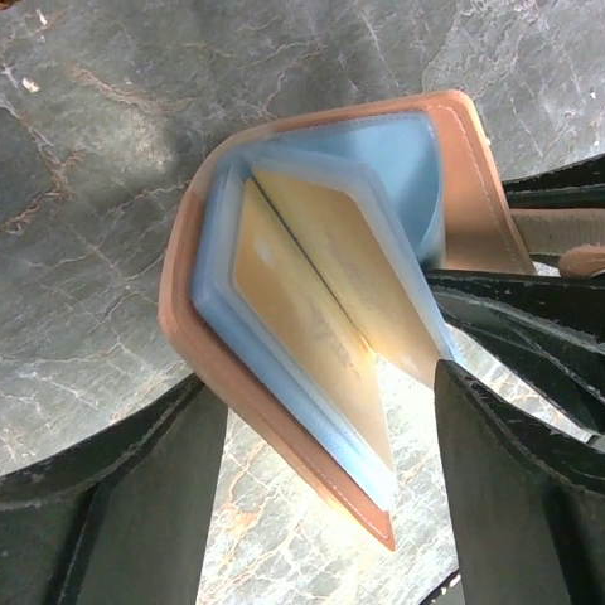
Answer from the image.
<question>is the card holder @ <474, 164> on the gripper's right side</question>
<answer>Yes</answer>
